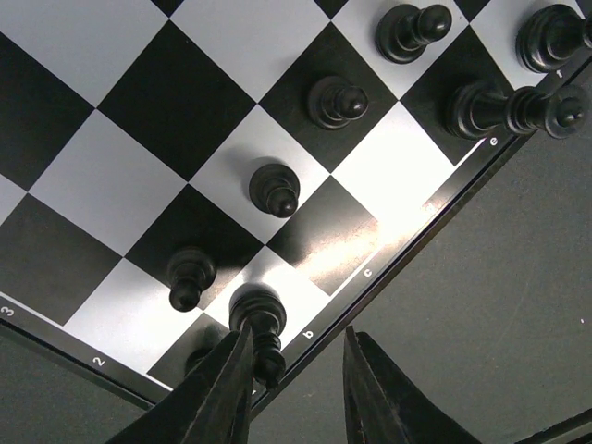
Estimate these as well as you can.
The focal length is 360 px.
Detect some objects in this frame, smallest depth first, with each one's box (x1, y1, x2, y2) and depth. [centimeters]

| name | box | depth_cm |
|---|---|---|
| black chess piece | [307, 76, 369, 130] | 9.7 |
| black chess piece | [376, 5, 452, 64] | 9.8 |
| black chess piece | [249, 164, 300, 218] | 9.9 |
| chessboard | [0, 0, 590, 406] | 10.6 |
| black chess piece | [447, 81, 589, 140] | 10.8 |
| black chess piece | [167, 247, 216, 312] | 10.9 |
| black chess piece | [516, 5, 592, 73] | 10.9 |
| black chess piece | [229, 287, 287, 389] | 11.9 |

